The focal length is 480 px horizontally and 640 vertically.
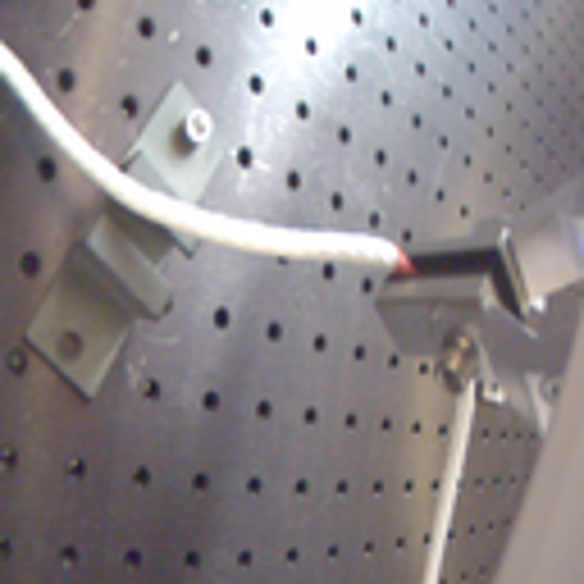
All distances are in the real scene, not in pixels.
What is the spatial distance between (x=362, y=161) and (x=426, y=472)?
13.5 cm

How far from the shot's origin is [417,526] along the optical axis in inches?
10.14

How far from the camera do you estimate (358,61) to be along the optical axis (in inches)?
8.82

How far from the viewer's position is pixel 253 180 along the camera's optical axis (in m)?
0.191

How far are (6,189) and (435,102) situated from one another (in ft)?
0.728

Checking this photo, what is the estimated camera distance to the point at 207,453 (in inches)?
7.13

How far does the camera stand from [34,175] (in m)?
0.141

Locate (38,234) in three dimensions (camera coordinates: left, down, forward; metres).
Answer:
(0.085, -0.015, 0.143)

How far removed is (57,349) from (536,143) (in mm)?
346

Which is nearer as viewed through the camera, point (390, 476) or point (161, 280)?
point (161, 280)

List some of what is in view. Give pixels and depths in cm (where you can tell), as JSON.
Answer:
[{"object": "metal clip", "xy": [125, 253], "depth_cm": 13.4}, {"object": "white cable", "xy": [216, 216]}]

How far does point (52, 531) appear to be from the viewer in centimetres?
14.5

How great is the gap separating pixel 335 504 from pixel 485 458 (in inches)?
5.33

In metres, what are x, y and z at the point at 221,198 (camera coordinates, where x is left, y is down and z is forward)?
(0.029, -0.028, 0.183)

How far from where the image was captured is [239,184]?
0.188 m

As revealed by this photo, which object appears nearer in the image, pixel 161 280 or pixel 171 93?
pixel 161 280

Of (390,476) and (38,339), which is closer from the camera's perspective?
(38,339)

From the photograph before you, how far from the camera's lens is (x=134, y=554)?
17.0 cm
